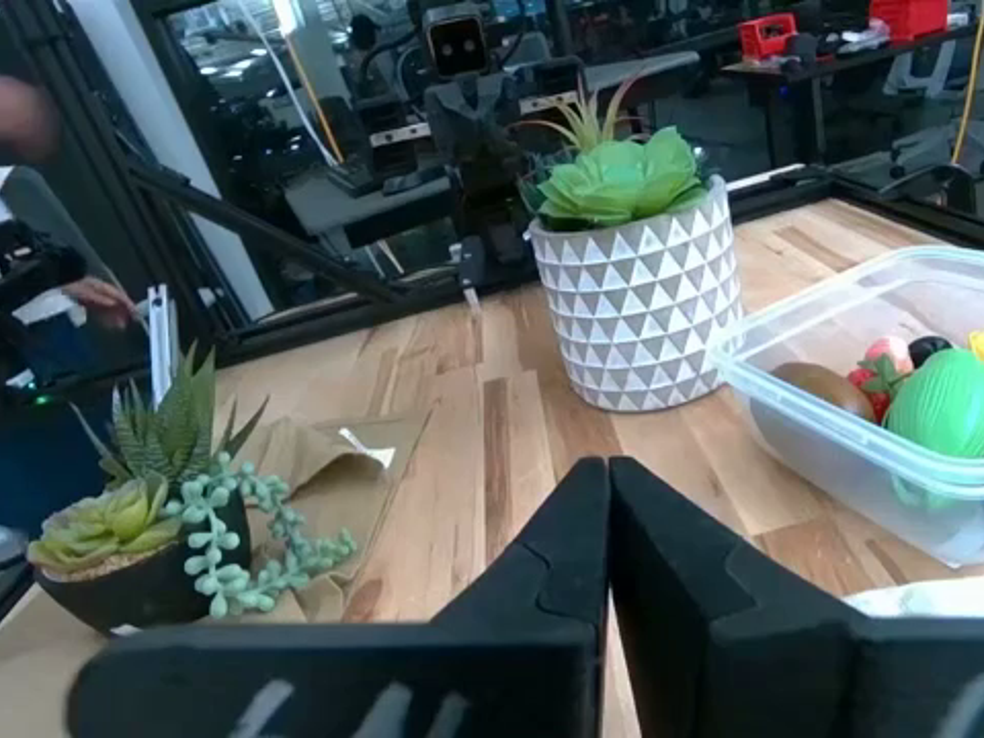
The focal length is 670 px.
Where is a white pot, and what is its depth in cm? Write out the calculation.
Position in the image: (640, 277)
Opposite edges: (554, 326), (737, 280)
Apparent size = √((737 - 554)² + (326 - 280)²) = 189 px
Actual size ≈ 12.1 cm
Distance = focal length × actual size / apparent size = 670 × 12.1 / 189 = 42.9 cm
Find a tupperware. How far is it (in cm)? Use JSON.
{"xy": [962, 505], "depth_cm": 23.8}
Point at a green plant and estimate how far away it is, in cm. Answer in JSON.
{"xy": [111, 523], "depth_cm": 32.5}
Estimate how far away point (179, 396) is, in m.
0.36
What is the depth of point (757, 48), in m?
2.53
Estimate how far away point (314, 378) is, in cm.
64.4
